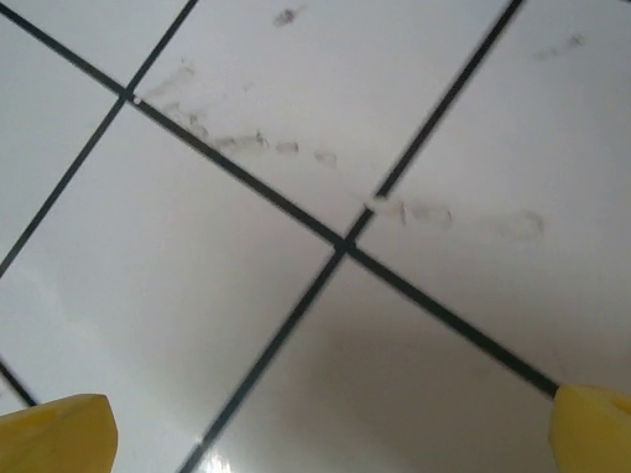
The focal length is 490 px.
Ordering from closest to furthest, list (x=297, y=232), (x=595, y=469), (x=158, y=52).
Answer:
(x=595, y=469) → (x=297, y=232) → (x=158, y=52)

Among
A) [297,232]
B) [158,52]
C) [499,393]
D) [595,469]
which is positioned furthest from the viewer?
[158,52]

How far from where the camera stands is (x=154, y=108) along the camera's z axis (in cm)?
17.0

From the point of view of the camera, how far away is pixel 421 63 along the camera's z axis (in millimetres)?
144

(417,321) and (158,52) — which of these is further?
(158,52)

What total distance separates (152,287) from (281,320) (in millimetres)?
45

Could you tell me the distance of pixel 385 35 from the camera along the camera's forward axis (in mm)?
150

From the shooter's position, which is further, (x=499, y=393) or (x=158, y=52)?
(x=158, y=52)

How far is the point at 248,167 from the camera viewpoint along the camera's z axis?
15.4 centimetres

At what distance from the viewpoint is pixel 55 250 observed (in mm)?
169

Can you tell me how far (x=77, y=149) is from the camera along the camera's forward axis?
0.577 ft

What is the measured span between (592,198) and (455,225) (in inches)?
1.34

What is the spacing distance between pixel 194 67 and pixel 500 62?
3.91 inches

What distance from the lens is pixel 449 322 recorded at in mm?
126

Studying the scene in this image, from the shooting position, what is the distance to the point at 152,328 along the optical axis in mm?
151

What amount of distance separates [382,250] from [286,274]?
2.9 cm

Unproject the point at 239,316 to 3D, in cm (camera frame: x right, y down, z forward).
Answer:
(-2.2, 2.3, 14.4)

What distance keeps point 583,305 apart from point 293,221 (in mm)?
80

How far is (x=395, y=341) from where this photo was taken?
0.129 m

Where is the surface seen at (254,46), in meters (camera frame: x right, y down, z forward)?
(-0.020, -0.063, 0.163)

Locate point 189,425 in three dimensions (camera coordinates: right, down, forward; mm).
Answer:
(-36, 55, 141)

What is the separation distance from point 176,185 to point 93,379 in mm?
67
